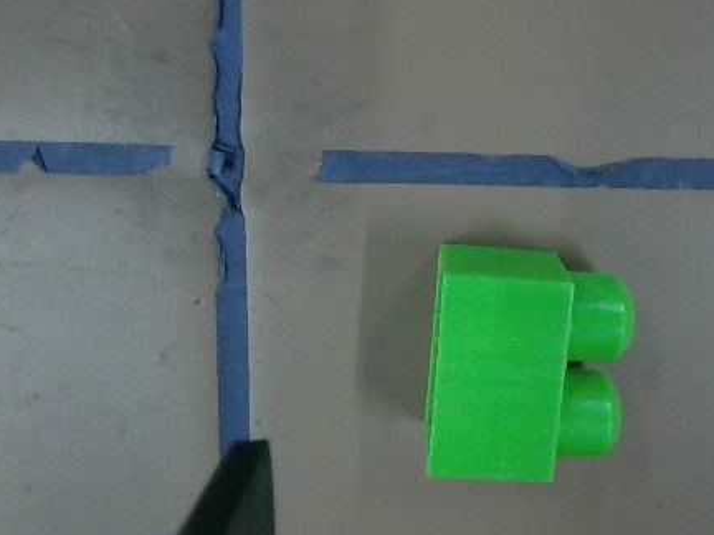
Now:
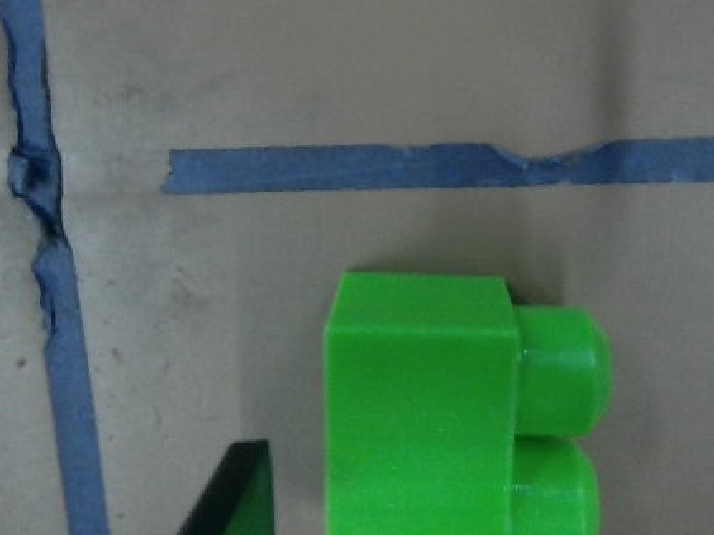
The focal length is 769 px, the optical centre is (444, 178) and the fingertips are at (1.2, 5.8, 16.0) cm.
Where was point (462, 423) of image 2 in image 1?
[532, 346]
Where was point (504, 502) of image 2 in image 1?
[558, 405]
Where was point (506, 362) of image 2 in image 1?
[564, 305]
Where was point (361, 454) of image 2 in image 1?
[460, 364]
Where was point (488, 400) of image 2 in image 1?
[550, 331]
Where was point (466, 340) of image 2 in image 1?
[539, 288]
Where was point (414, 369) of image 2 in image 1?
[501, 306]
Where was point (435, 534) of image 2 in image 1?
[508, 425]
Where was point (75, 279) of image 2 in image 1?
[245, 241]
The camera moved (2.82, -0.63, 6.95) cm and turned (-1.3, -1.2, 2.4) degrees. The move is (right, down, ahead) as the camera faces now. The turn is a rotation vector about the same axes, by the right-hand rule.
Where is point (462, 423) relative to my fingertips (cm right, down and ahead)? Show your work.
In image 1: (532, 346)
Lens distortion: small
Without the rotation = (532, 346) rotated by (1.3, 1.2, -2.4) degrees = (554, 324)
Parallax in y = 324 - 423 = -99 px
Pixels from centre = 324 - 178 = 146 px
Depth = (focal length * move down - pixels from centre * move ahead) / parallax = (769 * (-0.63) - 146 * 6.95) / (-99) = (-484.47 - 1014.7) / (-99) = -1499.17 / (-99) = 15.1 cm
Right of the camera = (x - centre x) * depth / focal length = (462 - 444) * 15.1 / 769 = 0.4 cm
Down from the camera = (y - centre y) * depth / focal length = (423 - 178) * 15.1 / 769 = 4.8 cm
Offset = (right, down, depth) - fingertips = (0.4, 4.8, 15.1) - (1.2, 5.8, 16.0) = (-0.8, -1.0, -0.9) cm
Is that point where the fingertips would close? maybe
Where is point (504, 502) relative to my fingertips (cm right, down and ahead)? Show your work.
In image 1: (558, 405)
Lens distortion: small
Without the rotation = (558, 405) rotated by (1.3, 1.2, -2.4) degrees = (583, 382)
Parallax in y = 382 - 502 = -120 px
Pixels from centre = 382 - 178 = 204 px
Depth = (focal length * move down - pixels from centre * move ahead) / parallax = (769 * (-0.63) - 204 * 6.95) / (-120) = (-484.47 - 1417.8) / (-120) = -1902.27 / (-120) = 15.9 cm
Right of the camera = (x - centre x) * depth / focal length = (504 - 444) * 15.9 / 769 = 1.2 cm
Down from the camera = (y - centre y) * depth / focal length = (502 - 178) * 15.9 / 769 = 6.7 cm
Offset = (right, down, depth) - fingertips = (1.2, 6.7, 15.9) - (1.2, 5.8, 16.0) = (0.0, 0.9, -0.1) cm
Is that point where the fingertips would close? yes
